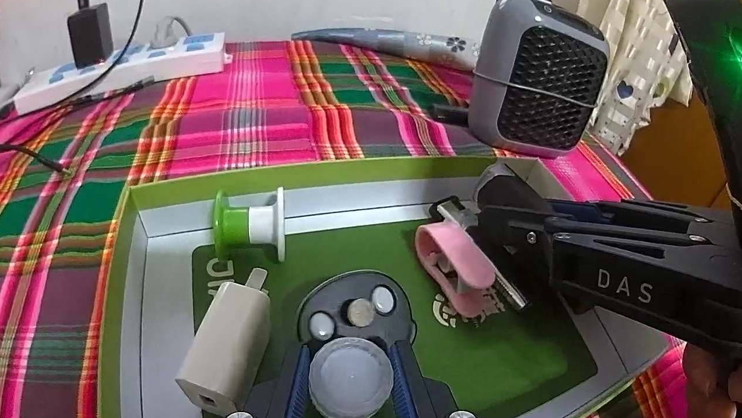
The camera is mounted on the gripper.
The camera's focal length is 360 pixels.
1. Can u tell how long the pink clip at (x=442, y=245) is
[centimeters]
4.4 cm
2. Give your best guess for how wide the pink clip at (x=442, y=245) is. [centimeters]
2.5 cm
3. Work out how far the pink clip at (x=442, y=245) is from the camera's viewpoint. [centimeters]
15.7 cm
